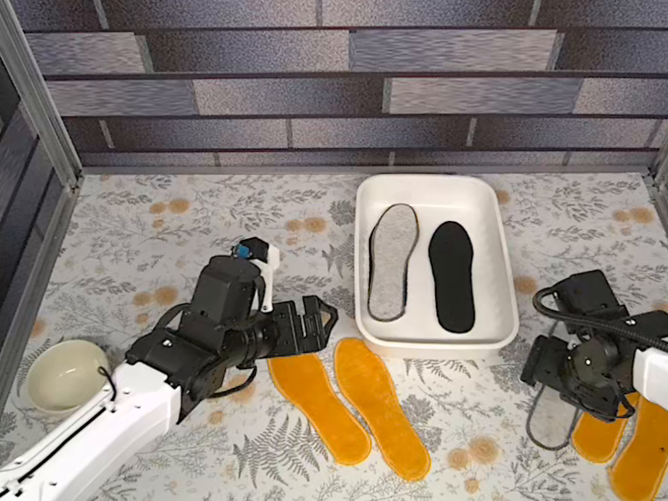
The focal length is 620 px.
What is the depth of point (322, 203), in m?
1.18
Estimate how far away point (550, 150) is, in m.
1.24
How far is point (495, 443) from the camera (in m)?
0.90
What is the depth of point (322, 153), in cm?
125.8
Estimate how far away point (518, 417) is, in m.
0.92
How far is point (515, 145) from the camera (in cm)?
124.1
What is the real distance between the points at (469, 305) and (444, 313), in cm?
4.8
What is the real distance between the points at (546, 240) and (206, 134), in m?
0.67
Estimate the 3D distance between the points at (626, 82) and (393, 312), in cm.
60.1
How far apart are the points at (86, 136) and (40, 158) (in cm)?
9.3
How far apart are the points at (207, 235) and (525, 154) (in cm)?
65.2
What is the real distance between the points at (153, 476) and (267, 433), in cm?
16.6
